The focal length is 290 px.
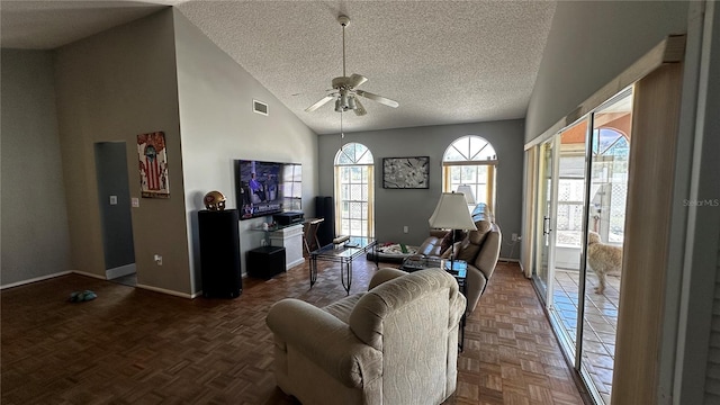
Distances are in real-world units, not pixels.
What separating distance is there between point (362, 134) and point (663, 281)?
5380 mm

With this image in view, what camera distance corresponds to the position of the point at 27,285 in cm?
399

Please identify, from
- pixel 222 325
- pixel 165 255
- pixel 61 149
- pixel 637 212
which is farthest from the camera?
pixel 61 149

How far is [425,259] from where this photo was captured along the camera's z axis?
3000 mm

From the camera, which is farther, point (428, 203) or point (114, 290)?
point (428, 203)

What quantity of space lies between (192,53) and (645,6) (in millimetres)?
3955

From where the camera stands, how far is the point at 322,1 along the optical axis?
2824 millimetres

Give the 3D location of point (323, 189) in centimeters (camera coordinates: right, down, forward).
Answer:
(-82, -29, 651)

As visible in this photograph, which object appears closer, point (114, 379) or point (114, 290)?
point (114, 379)

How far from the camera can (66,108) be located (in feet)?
13.5

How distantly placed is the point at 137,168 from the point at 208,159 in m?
0.87

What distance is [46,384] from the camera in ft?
6.91

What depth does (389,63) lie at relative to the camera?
368 cm

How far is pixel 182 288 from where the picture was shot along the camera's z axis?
3557mm

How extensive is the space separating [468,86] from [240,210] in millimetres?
3628

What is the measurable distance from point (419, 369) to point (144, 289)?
3821 mm

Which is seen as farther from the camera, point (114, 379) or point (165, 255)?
point (165, 255)

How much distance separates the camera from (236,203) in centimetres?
416

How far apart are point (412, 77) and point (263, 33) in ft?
6.31

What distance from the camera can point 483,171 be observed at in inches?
207

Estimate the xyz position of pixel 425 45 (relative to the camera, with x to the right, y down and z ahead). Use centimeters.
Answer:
(75, -178, 331)

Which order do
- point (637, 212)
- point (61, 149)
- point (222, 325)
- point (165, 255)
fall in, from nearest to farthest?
point (637, 212)
point (222, 325)
point (165, 255)
point (61, 149)

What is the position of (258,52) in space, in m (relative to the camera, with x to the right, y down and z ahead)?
(-1.31, -1.94, 3.77)
